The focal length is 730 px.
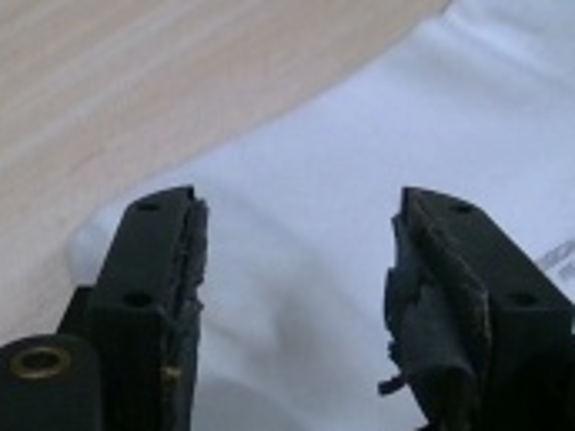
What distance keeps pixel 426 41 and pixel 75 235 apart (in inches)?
3.90

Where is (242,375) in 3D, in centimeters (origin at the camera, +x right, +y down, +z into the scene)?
(-0.8, 2.8, 12.5)

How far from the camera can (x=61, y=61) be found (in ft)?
0.55

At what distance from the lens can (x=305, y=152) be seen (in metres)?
0.16

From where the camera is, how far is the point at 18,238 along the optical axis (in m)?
0.14

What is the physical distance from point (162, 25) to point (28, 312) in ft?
0.26

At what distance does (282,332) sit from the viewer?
0.13 metres

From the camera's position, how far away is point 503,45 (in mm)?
181

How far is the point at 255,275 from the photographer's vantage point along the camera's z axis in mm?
137

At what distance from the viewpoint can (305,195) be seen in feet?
0.51

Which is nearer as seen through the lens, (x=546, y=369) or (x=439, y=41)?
(x=546, y=369)

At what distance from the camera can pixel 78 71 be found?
0.543 ft

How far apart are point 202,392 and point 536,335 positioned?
6.7 centimetres

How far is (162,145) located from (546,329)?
106 millimetres

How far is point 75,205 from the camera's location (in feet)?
0.49

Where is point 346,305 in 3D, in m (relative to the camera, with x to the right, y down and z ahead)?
(0.011, 0.017, 0.137)

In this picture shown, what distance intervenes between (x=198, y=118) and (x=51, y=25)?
45 mm

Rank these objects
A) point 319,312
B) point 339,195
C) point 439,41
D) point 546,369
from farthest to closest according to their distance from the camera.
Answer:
point 439,41 > point 339,195 > point 319,312 > point 546,369

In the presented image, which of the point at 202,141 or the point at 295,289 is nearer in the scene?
the point at 295,289

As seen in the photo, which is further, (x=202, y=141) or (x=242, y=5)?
(x=242, y=5)

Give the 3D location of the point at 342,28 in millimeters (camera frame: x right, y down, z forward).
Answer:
(14, -47, 185)

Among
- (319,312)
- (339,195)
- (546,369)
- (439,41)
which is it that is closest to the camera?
(546,369)
